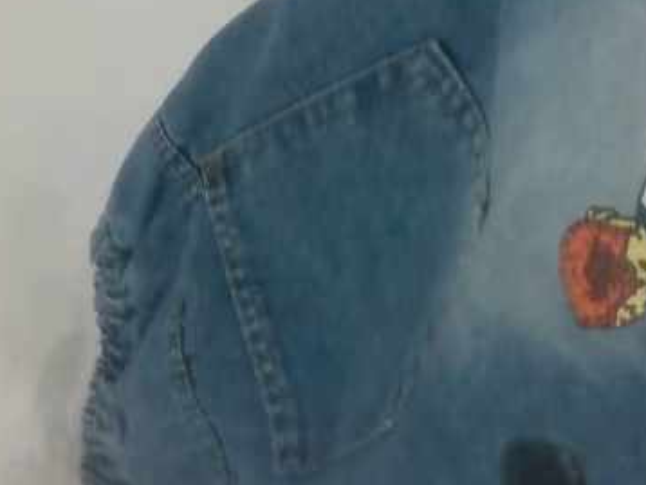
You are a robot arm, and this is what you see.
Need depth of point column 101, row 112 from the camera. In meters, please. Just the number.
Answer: 0.505
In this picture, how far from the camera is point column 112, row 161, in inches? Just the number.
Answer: 19.5
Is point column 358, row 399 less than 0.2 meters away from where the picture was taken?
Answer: no
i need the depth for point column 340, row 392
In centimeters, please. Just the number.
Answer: 34.0
